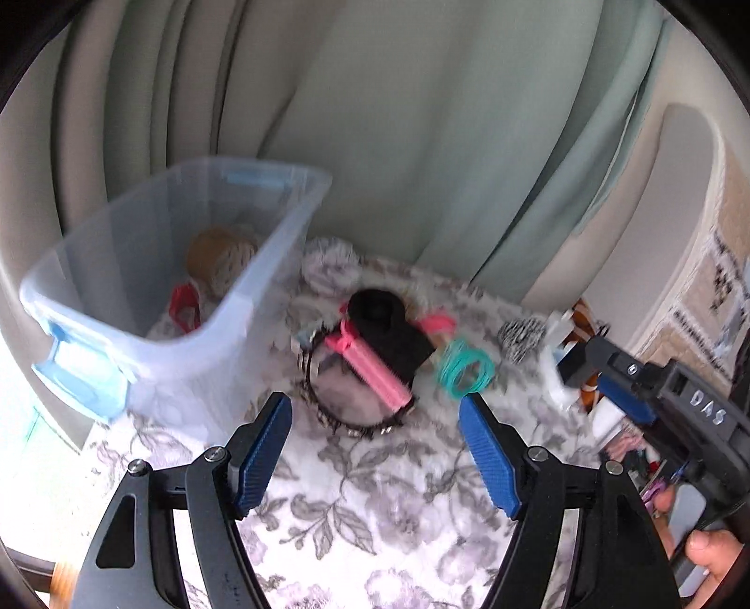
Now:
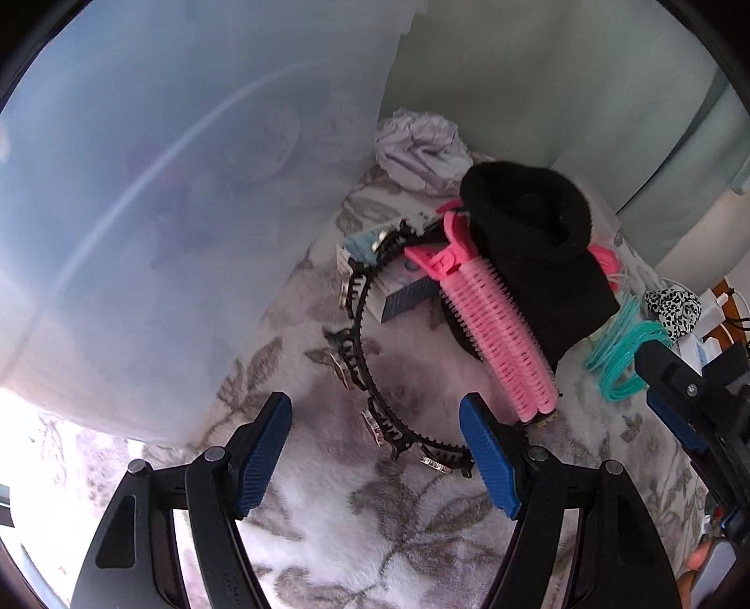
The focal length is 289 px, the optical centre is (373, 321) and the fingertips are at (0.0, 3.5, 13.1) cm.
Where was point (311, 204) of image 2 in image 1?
[271, 312]
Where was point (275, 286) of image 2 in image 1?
[262, 361]
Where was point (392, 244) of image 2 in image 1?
[318, 336]
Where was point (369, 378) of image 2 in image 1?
[316, 398]
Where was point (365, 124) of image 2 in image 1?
[296, 259]
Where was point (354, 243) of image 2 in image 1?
[299, 337]
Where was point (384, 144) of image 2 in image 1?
[308, 268]
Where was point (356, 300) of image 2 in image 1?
[305, 365]
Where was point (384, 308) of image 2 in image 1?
[318, 368]
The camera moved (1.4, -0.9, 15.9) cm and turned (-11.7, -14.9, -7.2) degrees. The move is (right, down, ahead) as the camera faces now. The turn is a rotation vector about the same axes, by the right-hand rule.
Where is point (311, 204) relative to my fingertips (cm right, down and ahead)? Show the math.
Match in image 1: (271, 312)
Lens distortion: too large to triangulate
Estimated depth ≈ 15.2 cm
Right of the camera ≈ -3.5 cm
Down from the camera ≈ -6.7 cm
Offset = (right, down, depth) − fingertips = (-3.5, -6.7, 15.2) − (0.0, 3.5, 13.1) = (-3.5, -10.2, 2.1) cm
Between the fingers? no
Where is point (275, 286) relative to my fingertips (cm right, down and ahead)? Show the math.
Match in image 1: (262, 361)
Lens distortion: too large to triangulate
Estimated depth ≈ 15.1 cm
Right of the camera ≈ -5.3 cm
Down from the camera ≈ -1.9 cm
Offset = (right, down, depth) − fingertips = (-5.3, -1.9, 15.1) − (0.0, 3.5, 13.1) = (-5.3, -5.4, 2.0) cm
Between the fingers? no
